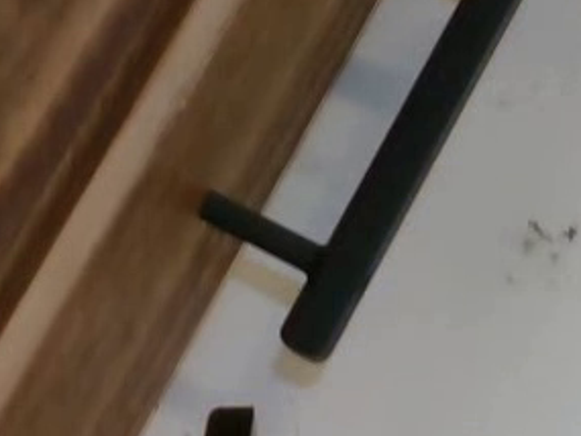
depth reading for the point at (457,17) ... 14.7 in
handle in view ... yes
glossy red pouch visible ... no
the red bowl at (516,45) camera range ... not in frame
